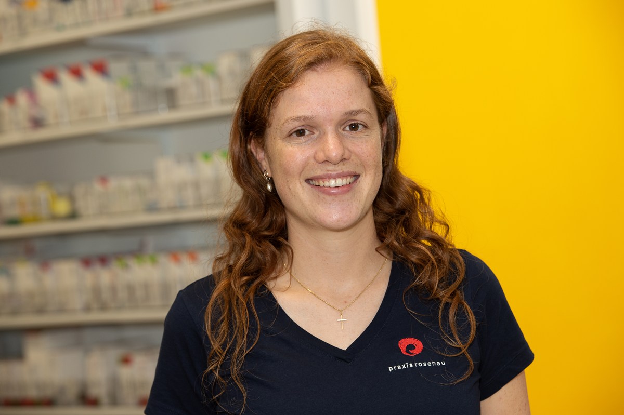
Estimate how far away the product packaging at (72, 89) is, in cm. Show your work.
Edges: (69, 64), (82, 120)
True size: about 12.5 cm
Size in pixels = sqrt((82 - 69)^2 + (120 - 64)^2) = 57 px
Focal length: about 2110 px
Depth = focal length * true size / size in pixels = 2110 * 12.5 / 57 = 462.7 cm
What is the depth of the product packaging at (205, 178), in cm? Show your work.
Edges: (203, 152), (209, 204)
True size: about 11.0 cm
Size in pixels = sqrt((209 - 203)^2 + (204 - 152)^2) = 52 px
Depth = focal length * true size / size in pixels = 2110 * 11.0 / 52 = 446.3 cm
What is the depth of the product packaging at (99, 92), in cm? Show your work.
Edges: (96, 59), (106, 117)
True size: about 12.8 cm
Size in pixels = sqrt((106 - 96)^2 + (117 - 59)^2) = 59 px
Depth = focal length * true size / size in pixels = 2110 * 12.8 / 59 = 457.8 cm
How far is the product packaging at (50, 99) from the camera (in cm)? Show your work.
Edges: (43, 69), (59, 124)
True size: about 12.8 cm
Size in pixels = sqrt((59 - 43)^2 + (124 - 69)^2) = 57 px
Depth = focal length * true size / size in pixels = 2110 * 12.8 / 57 = 473.8 cm
